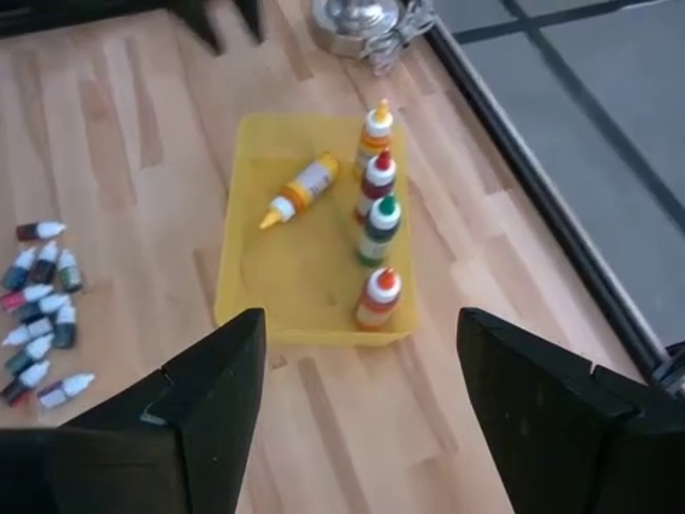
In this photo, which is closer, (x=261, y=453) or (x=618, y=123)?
(x=261, y=453)

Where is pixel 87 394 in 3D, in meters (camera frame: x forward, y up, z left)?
(0.434, -0.132, 0.244)

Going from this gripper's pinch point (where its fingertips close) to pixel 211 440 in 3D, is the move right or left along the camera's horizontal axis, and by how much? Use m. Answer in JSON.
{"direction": "left", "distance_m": 0.025}

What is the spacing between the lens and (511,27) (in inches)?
79.42

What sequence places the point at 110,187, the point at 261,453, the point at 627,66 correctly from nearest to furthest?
the point at 261,453 → the point at 110,187 → the point at 627,66

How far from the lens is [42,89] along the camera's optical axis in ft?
1.932

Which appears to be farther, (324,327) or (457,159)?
(457,159)

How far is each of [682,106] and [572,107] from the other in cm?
46.9

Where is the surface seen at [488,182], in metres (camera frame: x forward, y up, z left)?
(0.585, 0.094, -0.183)

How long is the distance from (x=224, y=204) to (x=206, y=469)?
0.498 metres

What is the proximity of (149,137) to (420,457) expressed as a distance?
0.481 m

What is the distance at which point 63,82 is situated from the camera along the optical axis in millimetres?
597

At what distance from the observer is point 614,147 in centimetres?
176.2

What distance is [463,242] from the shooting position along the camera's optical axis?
54.5 centimetres

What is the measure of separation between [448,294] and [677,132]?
1.845 m

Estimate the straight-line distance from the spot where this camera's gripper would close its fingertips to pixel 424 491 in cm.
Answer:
37.9

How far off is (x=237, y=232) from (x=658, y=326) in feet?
4.803

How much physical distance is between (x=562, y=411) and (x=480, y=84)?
2.094 feet

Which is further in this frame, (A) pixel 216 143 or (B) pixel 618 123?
(B) pixel 618 123

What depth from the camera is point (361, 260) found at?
516 mm

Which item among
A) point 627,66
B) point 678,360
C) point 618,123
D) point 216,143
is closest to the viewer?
point 678,360

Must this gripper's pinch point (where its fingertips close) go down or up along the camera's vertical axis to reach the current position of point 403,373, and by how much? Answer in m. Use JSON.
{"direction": "down", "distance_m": 0.100}

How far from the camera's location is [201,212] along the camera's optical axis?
0.531m

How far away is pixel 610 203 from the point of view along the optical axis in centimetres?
164.7

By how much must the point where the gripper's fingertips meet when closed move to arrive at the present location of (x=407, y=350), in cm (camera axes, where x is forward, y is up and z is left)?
(37.3, -7.9, -6.0)

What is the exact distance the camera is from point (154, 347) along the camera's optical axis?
460 mm

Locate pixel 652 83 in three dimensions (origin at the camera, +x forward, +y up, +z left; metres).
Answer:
(1.931, 0.717, -1.282)
